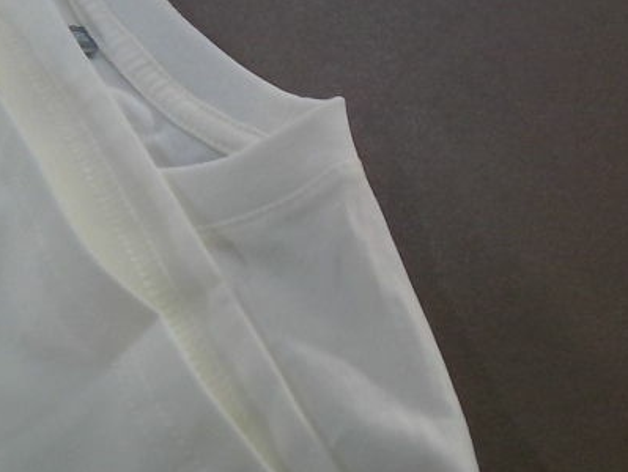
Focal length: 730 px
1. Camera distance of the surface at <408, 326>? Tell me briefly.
Maybe 7.2 inches.
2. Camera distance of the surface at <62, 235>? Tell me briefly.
Maybe 8.5 inches.
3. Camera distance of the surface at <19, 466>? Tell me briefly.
Maybe 7.4 inches.
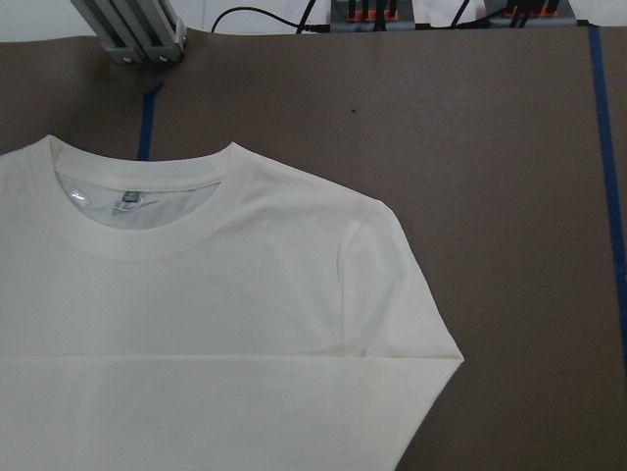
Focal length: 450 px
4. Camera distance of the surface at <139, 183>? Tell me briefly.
Maybe 15.6 inches.
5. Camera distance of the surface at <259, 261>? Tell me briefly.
Maybe 14.8 inches.
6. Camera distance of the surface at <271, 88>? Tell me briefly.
Maybe 16.2 inches.
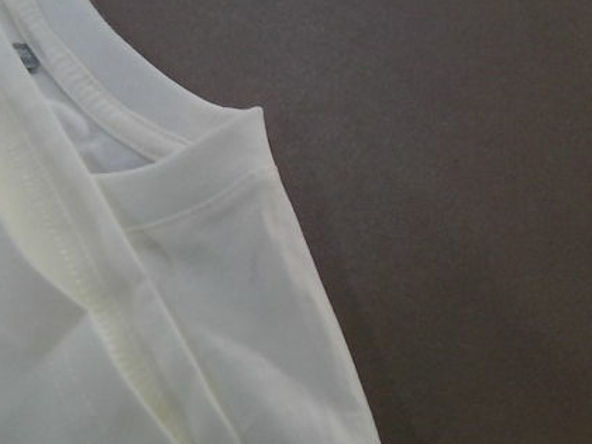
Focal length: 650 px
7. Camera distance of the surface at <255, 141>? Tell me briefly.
Maybe 8.1 inches.
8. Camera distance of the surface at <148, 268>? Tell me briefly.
Maybe 7.6 inches.
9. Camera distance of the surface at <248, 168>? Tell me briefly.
Maybe 7.9 inches.
